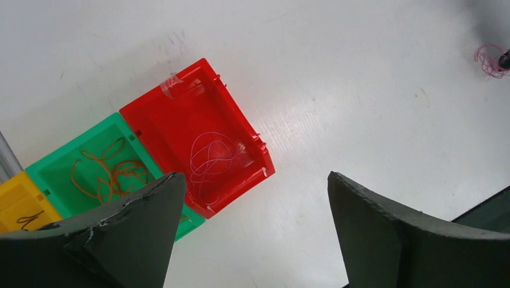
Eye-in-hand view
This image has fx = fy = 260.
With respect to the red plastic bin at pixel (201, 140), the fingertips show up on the right side of the frame.
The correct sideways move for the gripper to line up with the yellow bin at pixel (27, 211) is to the left.
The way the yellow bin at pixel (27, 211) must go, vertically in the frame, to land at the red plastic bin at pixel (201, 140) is up.
